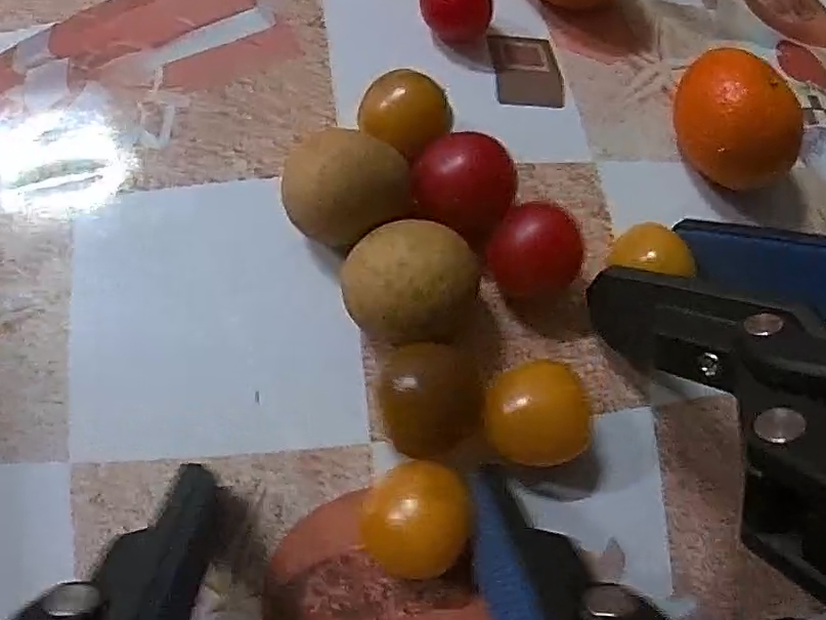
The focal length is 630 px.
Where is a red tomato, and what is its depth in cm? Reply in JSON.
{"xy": [537, 248], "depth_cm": 12.3}
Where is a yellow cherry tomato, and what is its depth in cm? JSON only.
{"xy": [418, 511], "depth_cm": 11.1}
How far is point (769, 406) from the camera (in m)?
0.069
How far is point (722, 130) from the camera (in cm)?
12.9
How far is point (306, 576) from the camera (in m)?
0.120
